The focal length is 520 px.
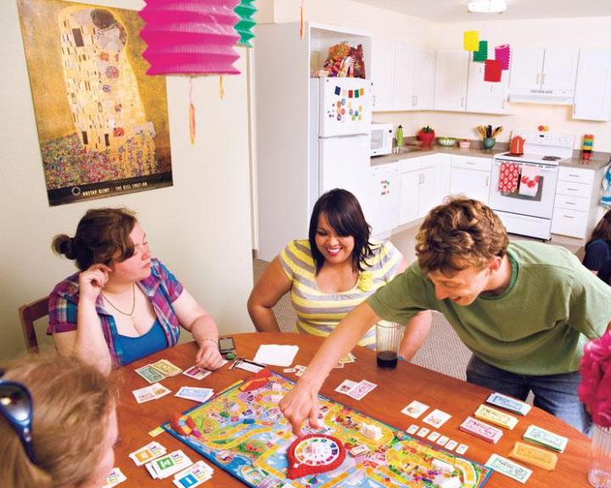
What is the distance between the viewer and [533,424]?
1.44m

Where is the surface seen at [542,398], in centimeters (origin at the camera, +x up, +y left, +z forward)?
(-51, -78, 170)

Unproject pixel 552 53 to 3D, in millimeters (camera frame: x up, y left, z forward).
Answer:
(2108, -2727, 5750)

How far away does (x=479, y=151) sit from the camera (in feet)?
21.8

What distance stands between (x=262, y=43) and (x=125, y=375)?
3.73m

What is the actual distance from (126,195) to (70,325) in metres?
0.92

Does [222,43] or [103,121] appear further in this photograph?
[103,121]

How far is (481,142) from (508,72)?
986 millimetres

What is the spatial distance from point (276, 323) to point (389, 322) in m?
0.73

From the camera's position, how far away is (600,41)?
573cm

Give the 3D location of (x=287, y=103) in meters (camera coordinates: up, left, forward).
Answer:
(1.26, 0.16, 4.67)

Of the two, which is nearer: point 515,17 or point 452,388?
point 452,388

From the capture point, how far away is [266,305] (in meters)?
2.23

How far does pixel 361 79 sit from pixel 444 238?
159 inches

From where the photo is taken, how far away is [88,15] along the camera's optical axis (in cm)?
227

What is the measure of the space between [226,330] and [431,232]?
2.11 metres

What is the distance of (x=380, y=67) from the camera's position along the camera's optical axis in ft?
18.8

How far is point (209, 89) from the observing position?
279 centimetres

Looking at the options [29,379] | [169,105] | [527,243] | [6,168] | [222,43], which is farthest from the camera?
[169,105]

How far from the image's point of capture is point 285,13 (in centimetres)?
474

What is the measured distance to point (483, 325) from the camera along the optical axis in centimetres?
159

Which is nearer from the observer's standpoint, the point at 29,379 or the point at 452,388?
the point at 29,379

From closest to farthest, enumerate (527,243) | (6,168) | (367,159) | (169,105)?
1. (527,243)
2. (6,168)
3. (169,105)
4. (367,159)
